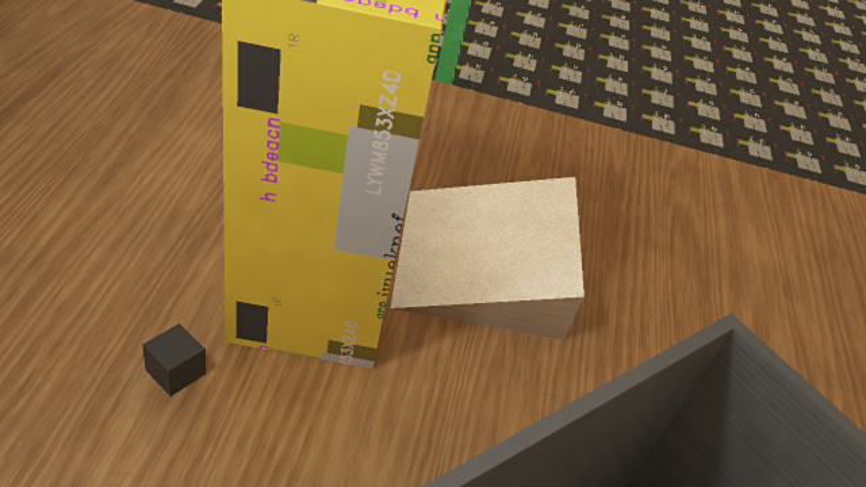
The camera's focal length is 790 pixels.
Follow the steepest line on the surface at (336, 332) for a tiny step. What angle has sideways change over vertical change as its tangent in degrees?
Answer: 0°
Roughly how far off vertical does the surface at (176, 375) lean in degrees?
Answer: 1°
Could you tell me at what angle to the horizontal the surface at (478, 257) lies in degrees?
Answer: 20°
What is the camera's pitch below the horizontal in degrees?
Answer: 43°
